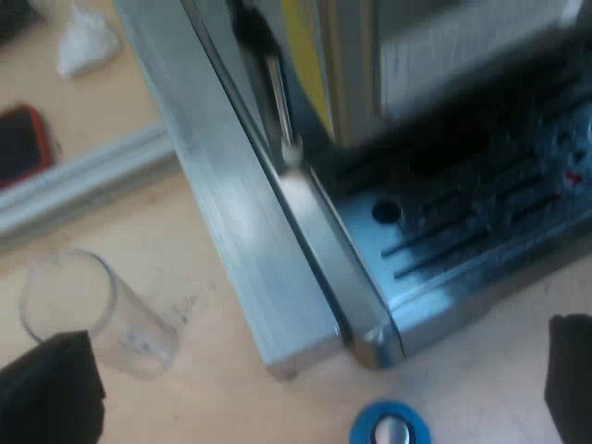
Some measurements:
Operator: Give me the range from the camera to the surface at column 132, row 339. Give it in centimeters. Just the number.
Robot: 32.8
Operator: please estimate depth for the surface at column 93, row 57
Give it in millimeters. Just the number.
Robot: 503
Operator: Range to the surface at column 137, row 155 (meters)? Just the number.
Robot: 0.437
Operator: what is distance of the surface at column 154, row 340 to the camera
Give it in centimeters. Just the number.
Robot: 35.9
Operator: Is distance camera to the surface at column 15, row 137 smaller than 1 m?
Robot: yes
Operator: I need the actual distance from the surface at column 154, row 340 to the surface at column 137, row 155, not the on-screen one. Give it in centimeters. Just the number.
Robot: 15.5
